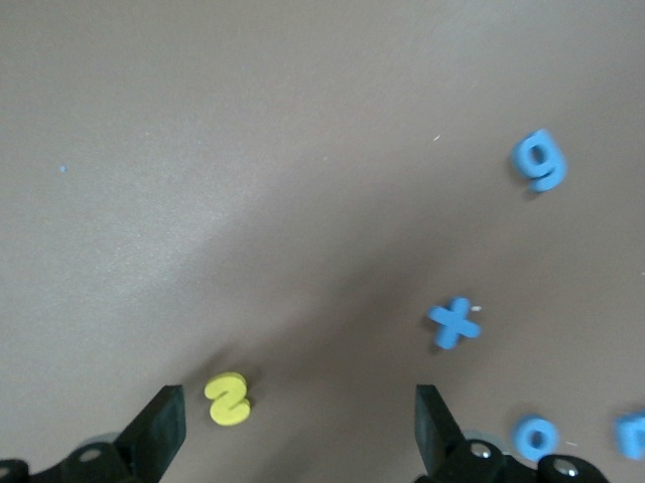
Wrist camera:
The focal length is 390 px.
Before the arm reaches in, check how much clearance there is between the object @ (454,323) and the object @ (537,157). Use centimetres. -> 7.9 cm
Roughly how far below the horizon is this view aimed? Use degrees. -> 81 deg
